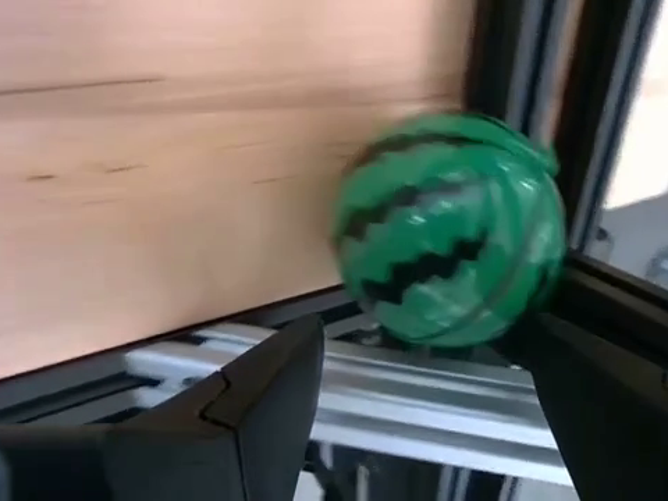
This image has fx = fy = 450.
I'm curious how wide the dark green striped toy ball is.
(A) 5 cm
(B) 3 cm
A
